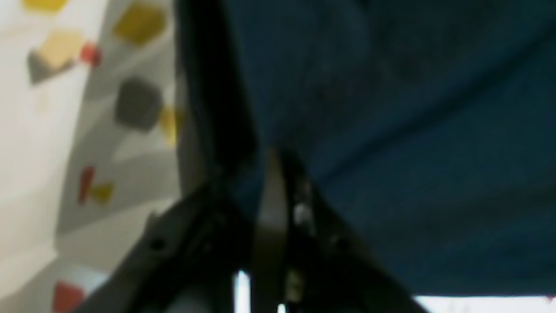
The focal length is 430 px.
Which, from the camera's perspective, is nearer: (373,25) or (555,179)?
(373,25)

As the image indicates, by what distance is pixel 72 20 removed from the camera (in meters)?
0.11

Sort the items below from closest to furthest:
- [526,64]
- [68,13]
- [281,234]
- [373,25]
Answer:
[281,234] → [68,13] → [373,25] → [526,64]

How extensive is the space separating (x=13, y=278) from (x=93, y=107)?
4.7 cm

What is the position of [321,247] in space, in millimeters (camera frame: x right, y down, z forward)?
(9, 18, 85)

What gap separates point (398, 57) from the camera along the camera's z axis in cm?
16.3

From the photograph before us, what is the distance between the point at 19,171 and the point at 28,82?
2.2 centimetres

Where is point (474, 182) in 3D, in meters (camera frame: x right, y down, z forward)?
(0.080, 0.011, 0.180)

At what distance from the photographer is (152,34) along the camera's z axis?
123 mm

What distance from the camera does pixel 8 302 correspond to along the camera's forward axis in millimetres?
96

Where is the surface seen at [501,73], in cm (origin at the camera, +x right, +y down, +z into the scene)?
(9.5, -3.5, 19.3)

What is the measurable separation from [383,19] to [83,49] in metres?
0.10

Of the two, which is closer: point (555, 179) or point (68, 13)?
point (68, 13)

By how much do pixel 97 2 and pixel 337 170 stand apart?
88mm

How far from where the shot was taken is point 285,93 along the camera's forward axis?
0.451 ft

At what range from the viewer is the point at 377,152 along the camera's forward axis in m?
0.16

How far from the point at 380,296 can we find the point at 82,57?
94 millimetres

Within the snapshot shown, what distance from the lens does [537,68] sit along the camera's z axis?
206 mm

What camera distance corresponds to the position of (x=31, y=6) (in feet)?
0.35

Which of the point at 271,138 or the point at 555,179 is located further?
the point at 555,179

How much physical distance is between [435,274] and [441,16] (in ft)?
0.33

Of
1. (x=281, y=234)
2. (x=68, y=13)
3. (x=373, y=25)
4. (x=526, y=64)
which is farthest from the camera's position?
(x=526, y=64)

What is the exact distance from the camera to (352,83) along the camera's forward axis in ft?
0.49
